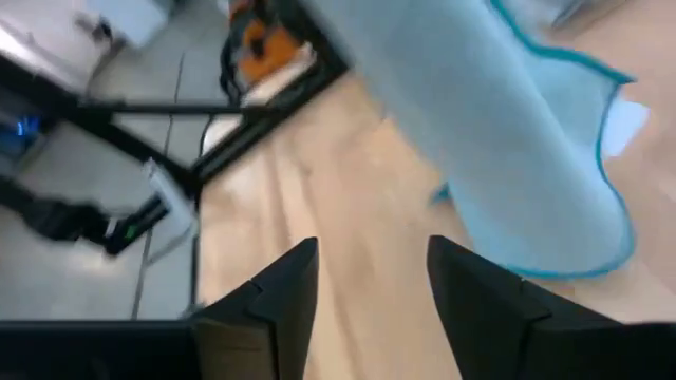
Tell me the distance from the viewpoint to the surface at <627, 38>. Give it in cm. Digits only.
32.7
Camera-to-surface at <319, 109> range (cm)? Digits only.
57.4
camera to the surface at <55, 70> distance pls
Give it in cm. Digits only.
483.7
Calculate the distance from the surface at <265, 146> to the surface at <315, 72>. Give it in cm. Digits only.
15.8
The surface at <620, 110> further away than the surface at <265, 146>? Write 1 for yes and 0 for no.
0
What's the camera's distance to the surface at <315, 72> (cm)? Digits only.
60.1
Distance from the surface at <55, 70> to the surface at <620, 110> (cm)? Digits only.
648.1
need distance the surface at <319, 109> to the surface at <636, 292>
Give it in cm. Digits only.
46.6
